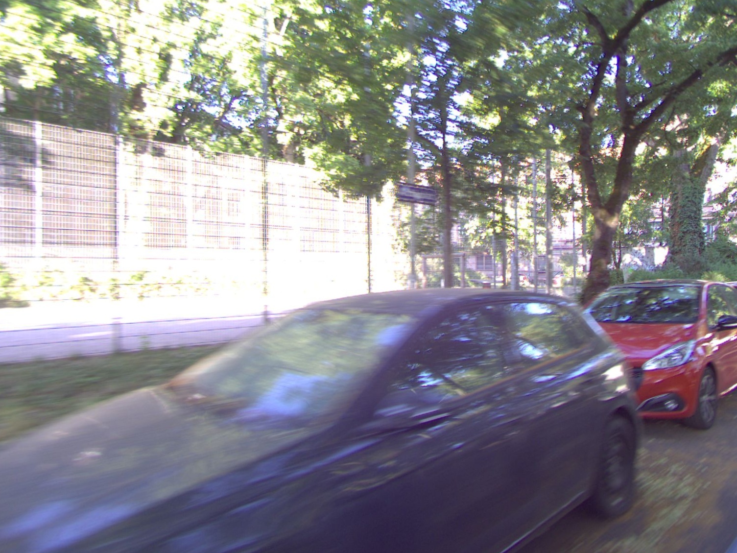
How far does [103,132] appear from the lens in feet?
25.1

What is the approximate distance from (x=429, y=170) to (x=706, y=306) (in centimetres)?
446

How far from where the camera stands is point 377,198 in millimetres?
8882

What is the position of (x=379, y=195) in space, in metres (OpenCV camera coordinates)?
(0.22, -1.44, 8.89)

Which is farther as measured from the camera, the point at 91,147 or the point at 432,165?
the point at 91,147

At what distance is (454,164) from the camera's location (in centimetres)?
871

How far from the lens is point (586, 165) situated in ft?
40.9

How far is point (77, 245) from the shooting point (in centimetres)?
2189

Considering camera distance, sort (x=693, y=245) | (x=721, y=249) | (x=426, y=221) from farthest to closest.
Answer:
(x=721, y=249) > (x=693, y=245) > (x=426, y=221)

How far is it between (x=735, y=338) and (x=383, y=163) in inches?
244

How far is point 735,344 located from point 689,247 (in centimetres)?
1963

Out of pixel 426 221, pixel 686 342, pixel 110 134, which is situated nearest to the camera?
pixel 686 342

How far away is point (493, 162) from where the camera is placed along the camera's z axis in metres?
9.91

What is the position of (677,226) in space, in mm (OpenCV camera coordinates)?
(14592, -2279, 22324)

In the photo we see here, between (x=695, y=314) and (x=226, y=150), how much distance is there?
7.59 meters

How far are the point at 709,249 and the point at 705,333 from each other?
24035 mm

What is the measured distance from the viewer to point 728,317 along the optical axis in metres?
5.24

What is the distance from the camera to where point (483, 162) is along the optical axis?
9782 millimetres

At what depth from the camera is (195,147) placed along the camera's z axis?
849cm

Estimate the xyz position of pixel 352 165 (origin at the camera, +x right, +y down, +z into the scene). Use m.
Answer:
(-0.30, -2.15, 9.79)

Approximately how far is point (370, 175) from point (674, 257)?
20.5 meters

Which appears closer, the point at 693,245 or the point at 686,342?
the point at 686,342

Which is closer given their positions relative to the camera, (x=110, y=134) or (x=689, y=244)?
(x=110, y=134)
